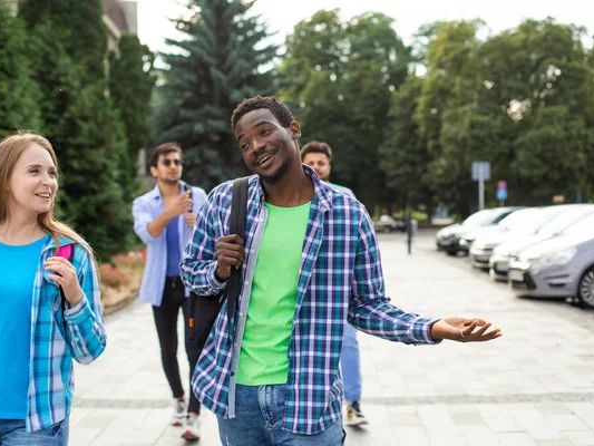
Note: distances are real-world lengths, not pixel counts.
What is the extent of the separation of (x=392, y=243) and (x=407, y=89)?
15.8 meters

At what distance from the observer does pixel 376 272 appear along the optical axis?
2.54 meters

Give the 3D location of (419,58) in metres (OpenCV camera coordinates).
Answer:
(8.53, -11.44, 48.92)

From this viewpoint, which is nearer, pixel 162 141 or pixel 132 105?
pixel 132 105

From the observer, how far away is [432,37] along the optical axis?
49.4 m

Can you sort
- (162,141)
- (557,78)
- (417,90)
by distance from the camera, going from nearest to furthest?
(162,141), (557,78), (417,90)

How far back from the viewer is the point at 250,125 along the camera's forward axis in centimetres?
250

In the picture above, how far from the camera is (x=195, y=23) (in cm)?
2691

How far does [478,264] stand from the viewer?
681 inches

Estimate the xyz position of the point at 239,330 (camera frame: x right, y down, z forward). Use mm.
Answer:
(-200, 370, 2414)

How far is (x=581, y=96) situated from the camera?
36.5 meters

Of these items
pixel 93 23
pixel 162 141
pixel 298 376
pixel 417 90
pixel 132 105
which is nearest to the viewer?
pixel 298 376

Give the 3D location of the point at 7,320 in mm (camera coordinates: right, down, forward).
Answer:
(-1027, 346, 2474)

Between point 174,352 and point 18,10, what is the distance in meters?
12.6

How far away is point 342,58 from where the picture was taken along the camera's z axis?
47.5 m

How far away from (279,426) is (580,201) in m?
41.1

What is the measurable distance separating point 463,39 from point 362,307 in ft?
129

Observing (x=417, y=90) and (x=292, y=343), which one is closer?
(x=292, y=343)

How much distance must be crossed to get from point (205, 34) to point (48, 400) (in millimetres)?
25592

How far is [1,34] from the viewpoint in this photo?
10.1 m

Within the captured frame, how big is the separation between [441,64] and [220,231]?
40.3 metres

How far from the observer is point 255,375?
7.81 ft

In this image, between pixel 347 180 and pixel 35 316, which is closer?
pixel 35 316
